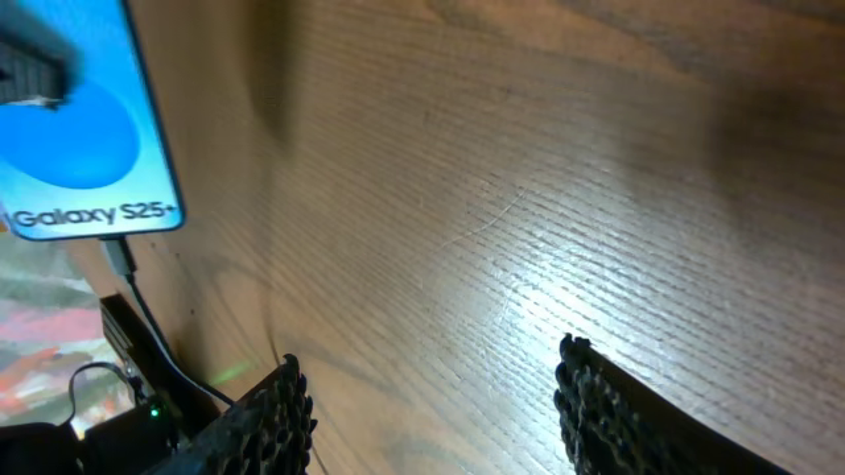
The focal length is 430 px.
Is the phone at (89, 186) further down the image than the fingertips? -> No.
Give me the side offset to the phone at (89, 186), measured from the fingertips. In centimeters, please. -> 14.9 centimeters left, approximately.
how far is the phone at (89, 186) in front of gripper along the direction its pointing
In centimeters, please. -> I'd say 11.0 centimeters.
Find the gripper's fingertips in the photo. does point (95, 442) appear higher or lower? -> In the photo, point (95, 442) appears lower than the gripper's fingertips.
